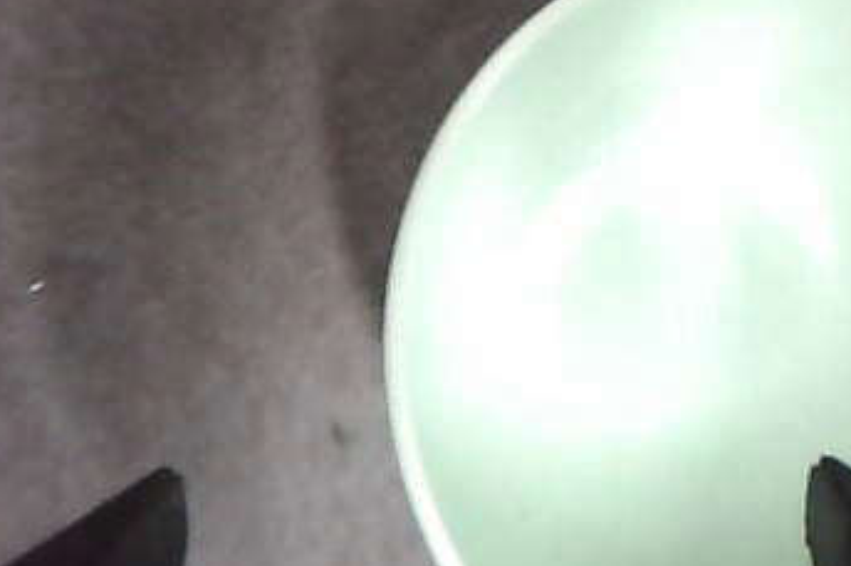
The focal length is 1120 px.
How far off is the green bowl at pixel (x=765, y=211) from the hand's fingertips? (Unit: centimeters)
13

